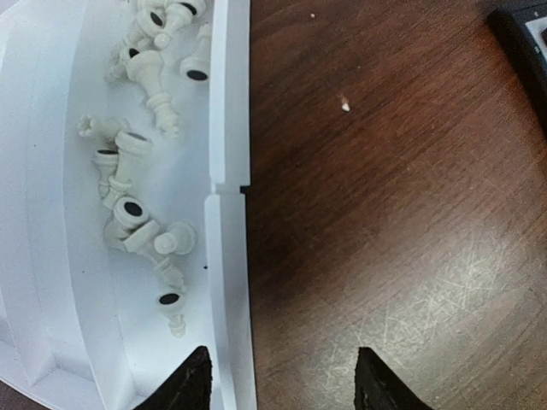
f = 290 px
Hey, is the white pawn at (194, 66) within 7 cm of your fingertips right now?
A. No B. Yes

A

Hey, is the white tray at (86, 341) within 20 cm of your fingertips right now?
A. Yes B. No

A

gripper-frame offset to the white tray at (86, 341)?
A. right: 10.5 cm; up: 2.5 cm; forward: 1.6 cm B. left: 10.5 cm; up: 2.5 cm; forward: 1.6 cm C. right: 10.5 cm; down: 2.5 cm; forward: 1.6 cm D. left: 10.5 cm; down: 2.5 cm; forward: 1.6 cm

D

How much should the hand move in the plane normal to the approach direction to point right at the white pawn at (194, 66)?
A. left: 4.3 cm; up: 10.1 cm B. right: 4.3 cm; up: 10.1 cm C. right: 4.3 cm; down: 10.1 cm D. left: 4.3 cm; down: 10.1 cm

A

